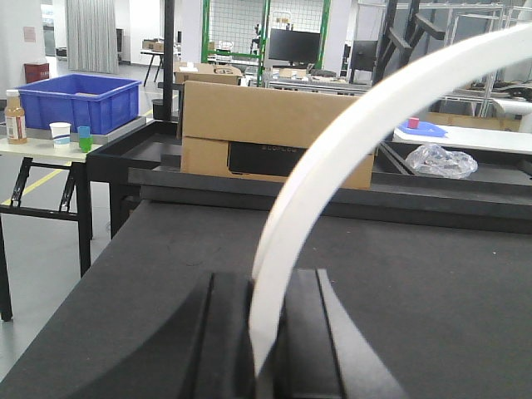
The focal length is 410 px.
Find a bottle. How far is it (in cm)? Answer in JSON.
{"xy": [12, 116], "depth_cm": 143.4}
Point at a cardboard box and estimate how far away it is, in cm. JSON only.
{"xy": [274, 134], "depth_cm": 96.6}
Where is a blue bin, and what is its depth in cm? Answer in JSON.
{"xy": [79, 100], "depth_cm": 150.9}
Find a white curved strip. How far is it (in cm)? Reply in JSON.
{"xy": [349, 125], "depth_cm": 8.4}
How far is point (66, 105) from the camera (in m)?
1.515
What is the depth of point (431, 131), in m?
2.262
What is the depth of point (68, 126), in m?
1.467
